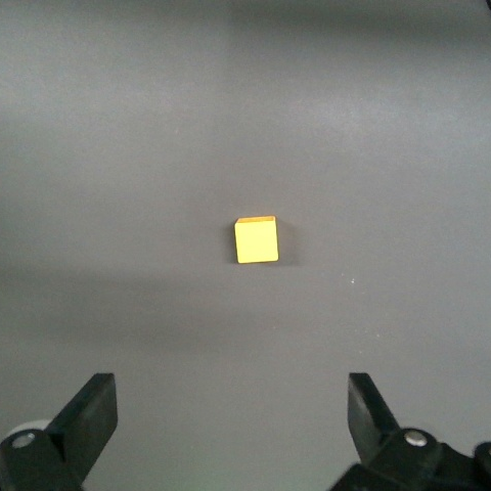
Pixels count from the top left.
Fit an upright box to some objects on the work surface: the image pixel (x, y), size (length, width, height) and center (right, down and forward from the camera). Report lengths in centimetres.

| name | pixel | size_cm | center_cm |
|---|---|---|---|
| yellow cube | [256, 236] | [5.3, 5.0, 5.2] | [1.6, -1.0, 51.3] |

